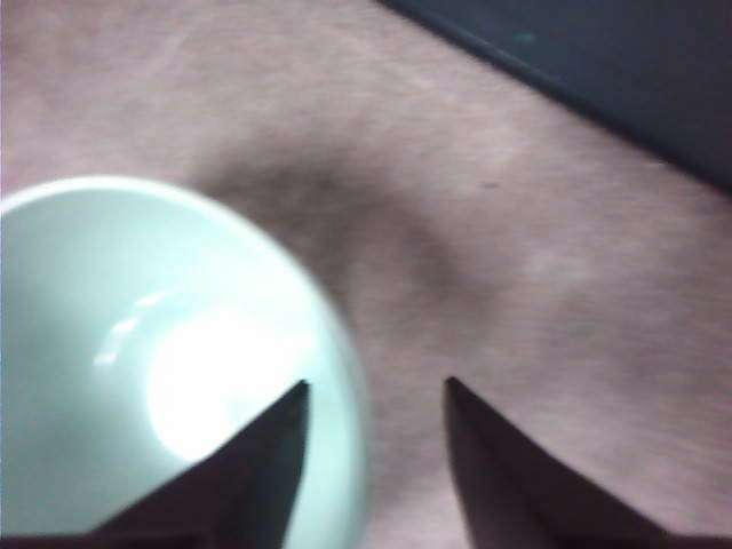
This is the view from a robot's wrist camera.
Q1. what depth is point column 370, row 495 at
Answer in metres.
A1. about 0.153 m

Q2. camera to point column 315, row 168 distance pls
Answer in metres.
A2. about 0.158 m

Q3. how far away is point column 370, row 495 from point column 315, row 168
Answer in metres.
A3. about 0.099 m

Q4. Ranking point column 478, row 110 and point column 173, row 504 by distance from the camera, which comes out farther?
A4. point column 478, row 110

Q5. Roughly how far is point column 173, row 504 from point column 658, row 90 in the actual scene? Answer in metres.
A5. about 0.145 m

Q6. I want to know how far point column 647, row 272 is from the camera. Answer in metres.
A6. about 0.141 m

Q7. Along the viewing direction, how far away is point column 658, row 90? Answer in metres.
A7. about 0.136 m

Q8. Camera distance of point column 185, row 403? Answer in metres.
A8. about 0.158 m

